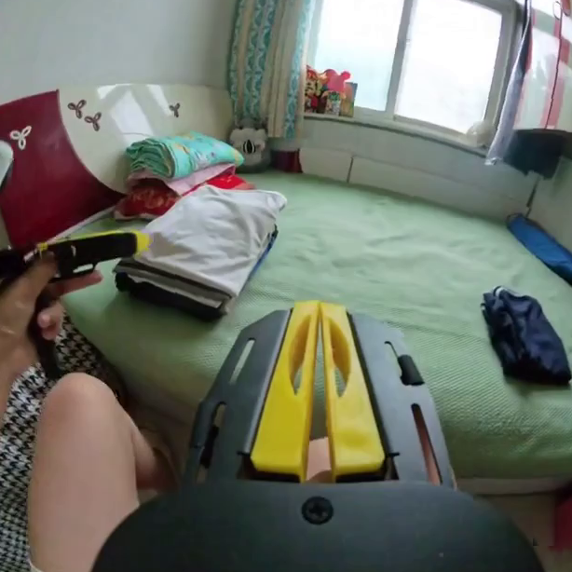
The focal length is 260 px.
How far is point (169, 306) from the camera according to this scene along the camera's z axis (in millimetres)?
569

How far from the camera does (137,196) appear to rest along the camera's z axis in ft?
3.38

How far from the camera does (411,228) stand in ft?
3.33

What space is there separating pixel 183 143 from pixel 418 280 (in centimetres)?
110.0

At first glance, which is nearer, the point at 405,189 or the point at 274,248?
the point at 274,248

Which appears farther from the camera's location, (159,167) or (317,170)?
(317,170)

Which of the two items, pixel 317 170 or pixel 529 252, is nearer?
pixel 529 252

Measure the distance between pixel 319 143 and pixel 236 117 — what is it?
2.095ft

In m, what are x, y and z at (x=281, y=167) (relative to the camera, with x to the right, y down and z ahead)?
(-0.050, -0.863, 1.819)

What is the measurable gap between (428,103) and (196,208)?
6.053 feet

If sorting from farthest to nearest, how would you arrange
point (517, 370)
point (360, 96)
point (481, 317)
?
point (360, 96), point (481, 317), point (517, 370)

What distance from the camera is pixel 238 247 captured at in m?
0.60

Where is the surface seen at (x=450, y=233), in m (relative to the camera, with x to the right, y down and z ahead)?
(0.733, -0.257, 1.019)

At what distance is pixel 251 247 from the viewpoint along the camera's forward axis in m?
0.63

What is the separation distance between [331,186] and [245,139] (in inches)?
26.68

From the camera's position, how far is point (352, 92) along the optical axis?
1545mm

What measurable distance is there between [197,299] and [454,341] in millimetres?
535

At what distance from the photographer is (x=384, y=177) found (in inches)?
63.32

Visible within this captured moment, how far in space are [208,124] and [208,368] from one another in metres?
1.62

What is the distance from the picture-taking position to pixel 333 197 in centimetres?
131.4

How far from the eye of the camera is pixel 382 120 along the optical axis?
1.48 metres

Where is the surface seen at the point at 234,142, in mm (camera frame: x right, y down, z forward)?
(-375, -973, 1646)

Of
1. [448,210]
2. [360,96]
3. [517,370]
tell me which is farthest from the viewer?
[360,96]
